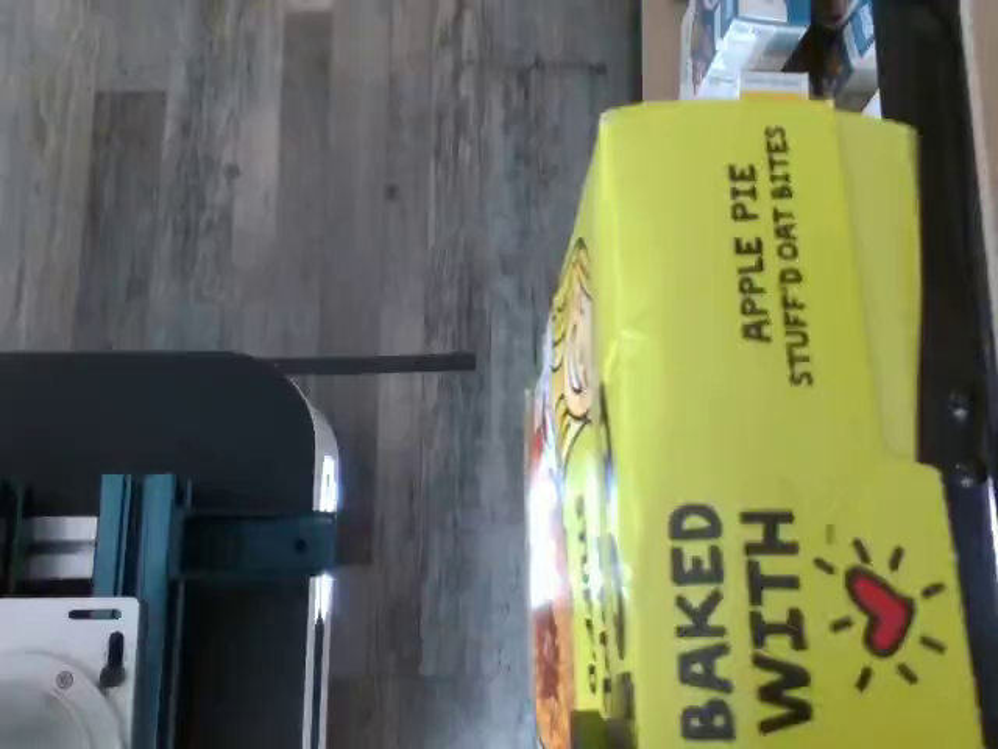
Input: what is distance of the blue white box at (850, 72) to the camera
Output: 0.826 meters
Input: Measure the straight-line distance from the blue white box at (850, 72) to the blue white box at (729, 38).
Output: 0.112 meters
